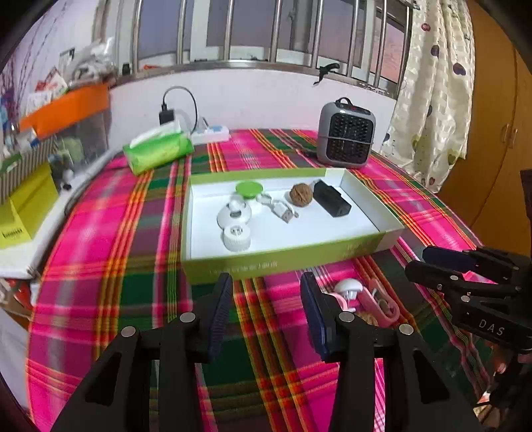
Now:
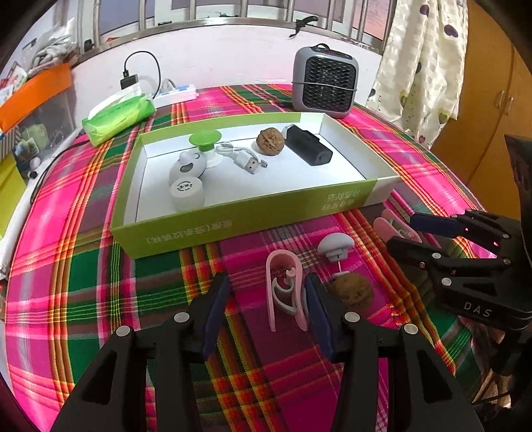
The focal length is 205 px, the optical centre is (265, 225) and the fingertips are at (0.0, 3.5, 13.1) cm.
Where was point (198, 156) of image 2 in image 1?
[245, 205]
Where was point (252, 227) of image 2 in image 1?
[289, 267]
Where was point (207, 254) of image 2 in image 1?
[254, 285]
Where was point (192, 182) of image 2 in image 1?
[242, 228]
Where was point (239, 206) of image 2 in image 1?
[285, 253]
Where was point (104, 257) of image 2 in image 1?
[160, 280]
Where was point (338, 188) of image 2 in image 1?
[355, 239]
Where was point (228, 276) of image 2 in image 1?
[271, 302]
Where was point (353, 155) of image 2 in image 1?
[367, 207]
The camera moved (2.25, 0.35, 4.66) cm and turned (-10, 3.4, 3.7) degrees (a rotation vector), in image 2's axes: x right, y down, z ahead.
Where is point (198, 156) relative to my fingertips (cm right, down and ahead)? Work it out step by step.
Match in image 1: (245, 205)
Lens distortion: too large to triangulate
Depth: about 17.4 cm
Right of the camera: about -6.2 cm
Down from the camera: about -6.4 cm
Offset = (right, down, depth) - fingertips = (-6.2, -6.4, 17.4) - (0.0, 3.5, 13.1) = (-6.2, -9.9, 4.3) cm
If I closed now, would that point be between the fingertips? no
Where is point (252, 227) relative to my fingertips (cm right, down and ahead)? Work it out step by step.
Match in image 1: (289, 267)
Lens distortion: small
Corrected for the turn = (289, 267) rotated by (10, -3.4, -3.7) degrees = (278, 229)
Shift in x = 278 - 252 = 26 px
Pixels from centre = 278 - 265 = 13 px
Depth = (focal length * move right - pixels from centre * move ahead) / shift = (205 * 2.25 - 13 * 4.66) / 26 = (461.25 - 60.58) / 26 = 400.67 / 26 = 15.4 cm
Right of the camera = (x - centre x) * depth / focal length = (252 - 265) * 15.4 / 205 = -1.0 cm
Down from the camera = (y - centre y) * depth / focal length = (227 - 225) * 15.4 / 205 = 0.2 cm
Offset = (right, down, depth) - fingertips = (-1.0, 0.2, 15.4) - (0.0, 3.5, 13.1) = (-1.0, -3.3, 2.3) cm
If I closed now, would that point be between the fingertips? no
